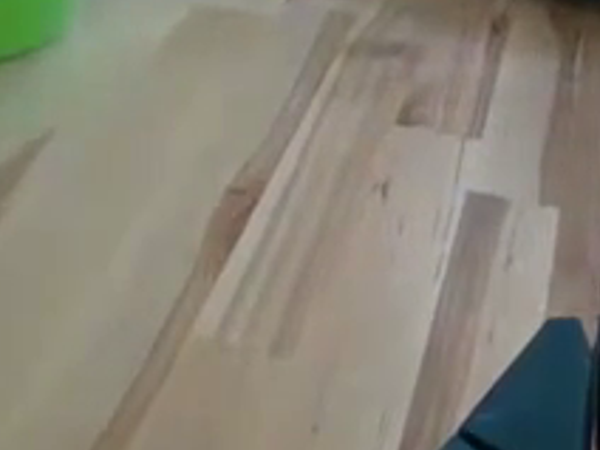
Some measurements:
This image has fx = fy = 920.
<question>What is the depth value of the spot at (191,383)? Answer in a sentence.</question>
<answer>The camera is separated from the spot at (191,383) by 35.0 cm.</answer>
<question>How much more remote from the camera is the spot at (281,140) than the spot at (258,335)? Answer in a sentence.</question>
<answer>The spot at (281,140) is more remote from the camera than the spot at (258,335) by 8.9 cm.</answer>
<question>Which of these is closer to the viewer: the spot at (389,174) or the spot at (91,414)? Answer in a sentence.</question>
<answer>In the depth comparison of the spot at (389,174) and the spot at (91,414), the closer one is the spot at (91,414).</answer>
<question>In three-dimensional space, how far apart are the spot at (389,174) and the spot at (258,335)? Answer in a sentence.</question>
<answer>From the spot at (389,174) to the spot at (258,335) it is 11.2 cm.</answer>
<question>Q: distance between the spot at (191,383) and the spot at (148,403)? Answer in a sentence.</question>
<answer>The actual distance between the spot at (191,383) and the spot at (148,403) is close to 1.6 cm.</answer>
